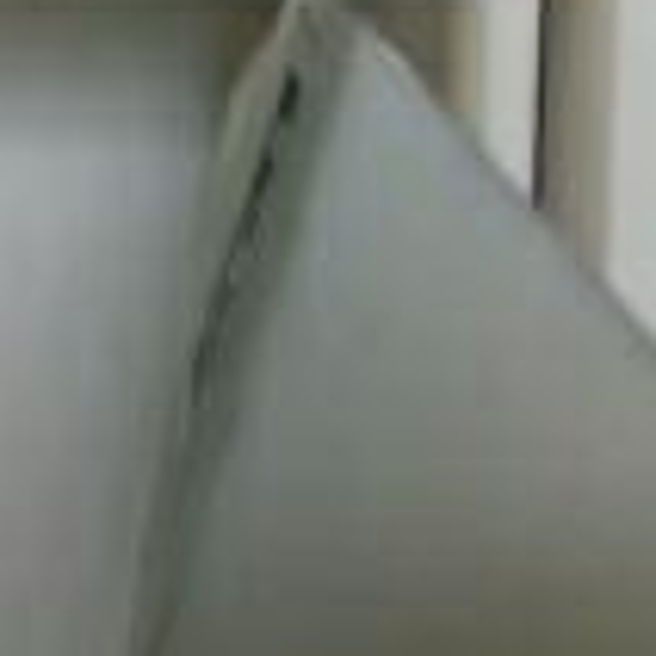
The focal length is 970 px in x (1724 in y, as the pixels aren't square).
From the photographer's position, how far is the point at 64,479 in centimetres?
15.0

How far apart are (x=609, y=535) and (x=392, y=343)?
0.015m

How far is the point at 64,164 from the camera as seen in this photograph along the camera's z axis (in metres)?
0.144

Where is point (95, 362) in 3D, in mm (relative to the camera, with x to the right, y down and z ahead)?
(-35, 3, 148)

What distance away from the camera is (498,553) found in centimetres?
6.1

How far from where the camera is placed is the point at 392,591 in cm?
6.1

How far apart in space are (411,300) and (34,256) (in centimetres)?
10.0

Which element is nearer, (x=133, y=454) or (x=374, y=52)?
(x=374, y=52)

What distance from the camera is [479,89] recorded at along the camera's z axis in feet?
0.396

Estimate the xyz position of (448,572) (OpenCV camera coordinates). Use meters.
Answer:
(0.007, 0.008, 0.061)

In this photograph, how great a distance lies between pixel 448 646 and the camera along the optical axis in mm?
62

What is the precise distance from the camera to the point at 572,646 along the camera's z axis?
62 mm

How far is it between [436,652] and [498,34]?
0.219 feet

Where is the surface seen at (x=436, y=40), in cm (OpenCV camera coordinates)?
(1.4, -2.1, 12.7)

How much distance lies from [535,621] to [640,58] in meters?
0.071

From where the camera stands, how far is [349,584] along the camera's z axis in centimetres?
6.1

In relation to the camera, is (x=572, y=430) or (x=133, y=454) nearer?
(x=572, y=430)

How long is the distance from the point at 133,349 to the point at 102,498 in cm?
1.4

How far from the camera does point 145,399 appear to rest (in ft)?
0.491
